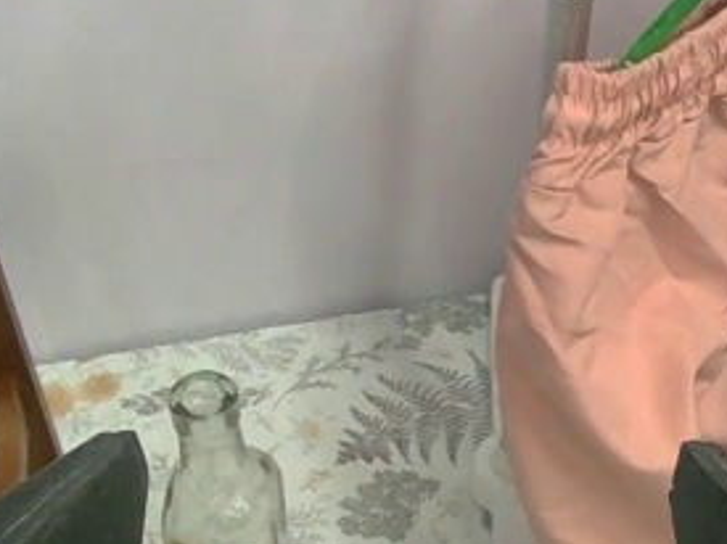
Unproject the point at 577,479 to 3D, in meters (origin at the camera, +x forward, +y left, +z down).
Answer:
(0.505, -0.097, 0.094)

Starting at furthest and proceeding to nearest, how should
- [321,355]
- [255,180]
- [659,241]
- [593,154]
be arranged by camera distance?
[321,355]
[255,180]
[659,241]
[593,154]

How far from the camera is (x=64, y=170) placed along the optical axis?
757 mm

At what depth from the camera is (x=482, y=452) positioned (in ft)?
2.506

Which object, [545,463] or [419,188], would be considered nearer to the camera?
[545,463]

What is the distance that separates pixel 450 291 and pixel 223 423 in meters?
0.440

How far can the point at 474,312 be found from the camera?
0.897m

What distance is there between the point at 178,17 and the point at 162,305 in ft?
0.775

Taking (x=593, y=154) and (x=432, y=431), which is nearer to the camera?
(x=593, y=154)

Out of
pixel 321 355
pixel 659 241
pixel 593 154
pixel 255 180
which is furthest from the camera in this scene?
pixel 321 355

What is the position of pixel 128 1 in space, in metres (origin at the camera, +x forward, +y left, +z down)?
(0.689, 0.138, -0.160)

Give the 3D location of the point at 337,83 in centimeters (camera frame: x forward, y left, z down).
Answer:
(76.1, 1.6, -12.4)

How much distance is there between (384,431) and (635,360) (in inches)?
13.81

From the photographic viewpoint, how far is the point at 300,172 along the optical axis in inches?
31.60

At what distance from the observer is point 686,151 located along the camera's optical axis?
1.549ft

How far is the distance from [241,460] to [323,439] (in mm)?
286

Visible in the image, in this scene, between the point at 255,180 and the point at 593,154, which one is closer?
the point at 593,154

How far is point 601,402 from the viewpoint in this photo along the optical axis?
461mm

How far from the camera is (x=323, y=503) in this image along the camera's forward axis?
763 mm

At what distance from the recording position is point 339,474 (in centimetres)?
78.0

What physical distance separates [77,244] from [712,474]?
71.3 cm

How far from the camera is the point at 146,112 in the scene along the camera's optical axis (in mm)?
743

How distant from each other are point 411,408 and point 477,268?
14.0 cm
